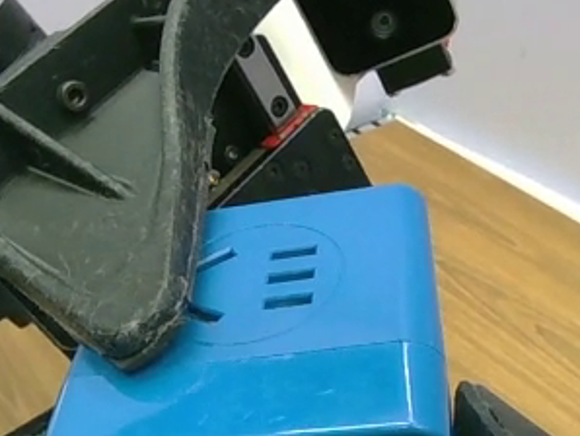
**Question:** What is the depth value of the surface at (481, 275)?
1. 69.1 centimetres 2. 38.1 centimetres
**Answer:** 1

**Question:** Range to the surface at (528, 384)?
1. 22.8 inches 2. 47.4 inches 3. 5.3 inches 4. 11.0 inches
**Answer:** 1

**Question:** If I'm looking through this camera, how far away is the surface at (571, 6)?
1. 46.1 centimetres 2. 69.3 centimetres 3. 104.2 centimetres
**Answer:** 2

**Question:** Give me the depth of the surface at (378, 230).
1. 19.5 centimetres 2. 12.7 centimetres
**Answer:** 2

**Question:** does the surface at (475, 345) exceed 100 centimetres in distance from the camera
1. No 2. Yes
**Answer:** 1

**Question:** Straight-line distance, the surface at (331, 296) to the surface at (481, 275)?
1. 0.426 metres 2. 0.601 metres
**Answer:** 2

